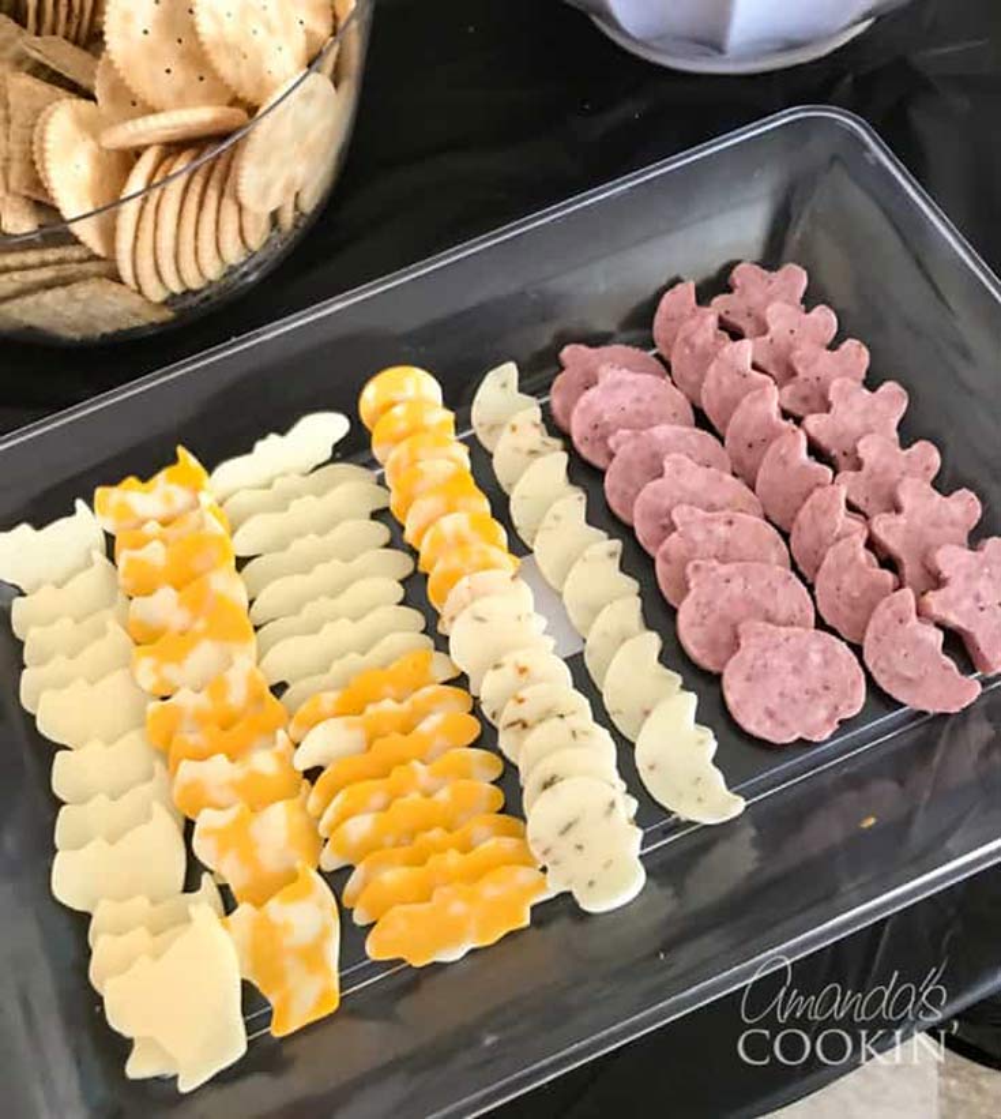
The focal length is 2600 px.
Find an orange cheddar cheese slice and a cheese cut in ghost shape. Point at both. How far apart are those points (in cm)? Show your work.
Orange cheddar cheese slice: at (458, 917), depth ≈ 76.9 cm
Cheese cut in ghost shape: at (185, 1001), depth ≈ 76.2 cm
Gap in the image plane ≈ 8.3 cm
Depth gap = 76.9 - 76.2 = 0.7 cm
Straight-line distance = √(gap in the image plane² + depth gap²) = √(8.3² + 0.7²) = 8.3 cm
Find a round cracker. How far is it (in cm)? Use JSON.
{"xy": [83, 172], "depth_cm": 82.6}
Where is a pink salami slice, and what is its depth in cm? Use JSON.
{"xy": [791, 683], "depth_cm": 81.2}
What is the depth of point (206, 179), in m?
0.823
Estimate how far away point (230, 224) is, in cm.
84.3
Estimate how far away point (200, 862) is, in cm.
80.3
